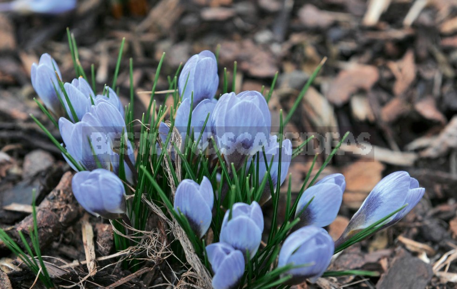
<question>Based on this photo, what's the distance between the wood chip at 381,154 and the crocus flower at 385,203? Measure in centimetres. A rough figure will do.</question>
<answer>Roughly 21 centimetres in a straight line.</answer>
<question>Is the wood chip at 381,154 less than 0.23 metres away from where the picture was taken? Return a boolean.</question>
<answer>False</answer>
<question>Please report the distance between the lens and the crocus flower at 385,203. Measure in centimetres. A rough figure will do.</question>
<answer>The camera is 33 centimetres from the crocus flower at 385,203.</answer>
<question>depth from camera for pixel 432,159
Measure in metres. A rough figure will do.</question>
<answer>Approximately 0.52 metres.</answer>
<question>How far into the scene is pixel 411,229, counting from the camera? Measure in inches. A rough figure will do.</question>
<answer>About 18 inches from the camera.</answer>
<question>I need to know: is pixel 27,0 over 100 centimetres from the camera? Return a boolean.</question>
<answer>False</answer>
